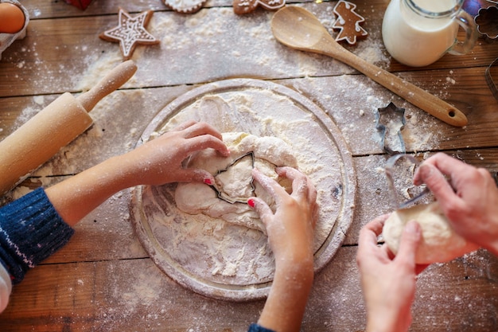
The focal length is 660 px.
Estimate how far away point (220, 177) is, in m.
0.824
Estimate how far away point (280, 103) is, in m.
0.889
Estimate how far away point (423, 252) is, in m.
0.706
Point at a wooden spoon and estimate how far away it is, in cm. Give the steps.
Position in the image: (322, 42)
Edge pixels: (274, 15), (465, 123)
Size in pixels = √((465 - 274)² + (123 - 15)²) = 219 px
Physical size ≈ 30.2 cm
Depth = focal length × physical size / size in pixels = 660 × 30.2 / 219 = 91.0 cm
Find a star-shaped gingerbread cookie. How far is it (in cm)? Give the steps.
Position in the image: (130, 32)
Edge pixels: (104, 40), (153, 13)
Size in pixels = √((153 - 104)² + (40 - 13)²) = 56 px
Physical size ≈ 7.8 cm
Depth = focal length × physical size / size in pixels = 660 × 7.8 / 56 = 91.9 cm
